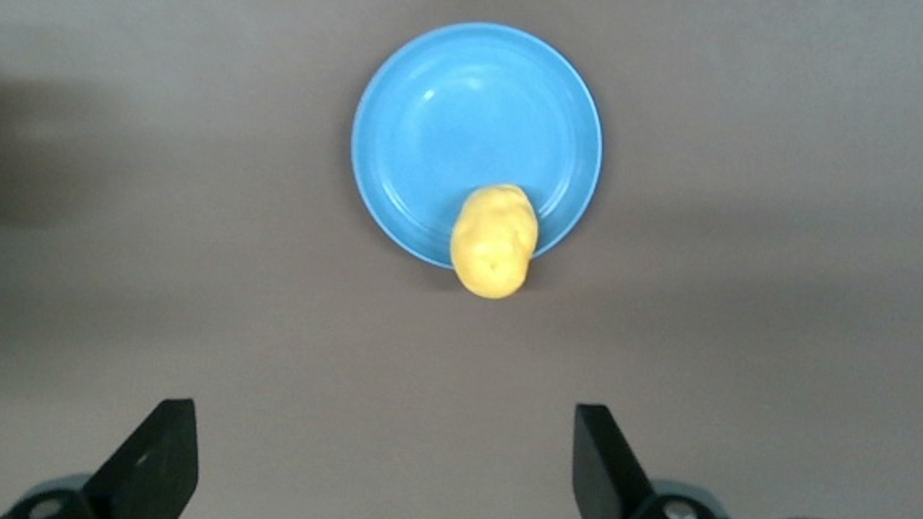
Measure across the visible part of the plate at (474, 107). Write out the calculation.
True span ≈ 20.0 cm
Edges: (353, 158), (601, 126)
Span in the image = √((601 − 353)² + (158 − 126)²) = 250 px
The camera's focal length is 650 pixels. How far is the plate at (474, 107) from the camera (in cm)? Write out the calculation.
Depth = focal length × true span / span in the image = 650 × 20.0 / 250 = 52.0 cm
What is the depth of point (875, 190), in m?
0.532
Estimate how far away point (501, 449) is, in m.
0.579
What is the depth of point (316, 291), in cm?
56.6
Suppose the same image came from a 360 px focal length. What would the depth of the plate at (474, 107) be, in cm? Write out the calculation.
Depth = focal length × true span / span in the image = 360 × 20.0 / 250 = 28.8 cm
